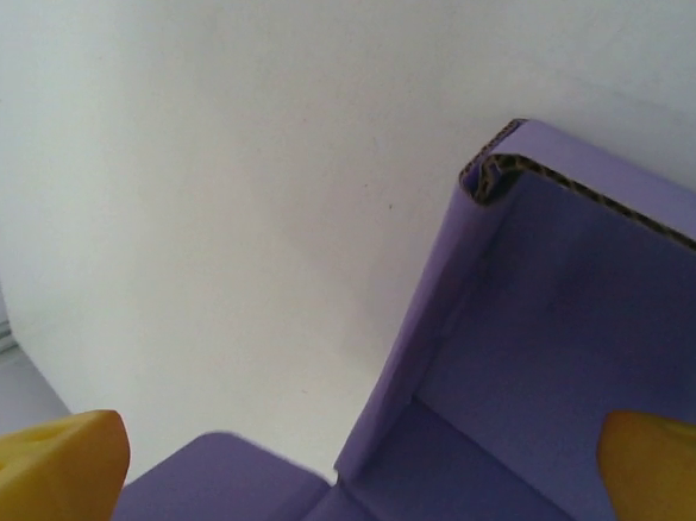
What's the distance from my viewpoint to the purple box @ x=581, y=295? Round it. About 11 centimetres.
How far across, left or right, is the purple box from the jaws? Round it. 5 centimetres right to line up with the purple box.
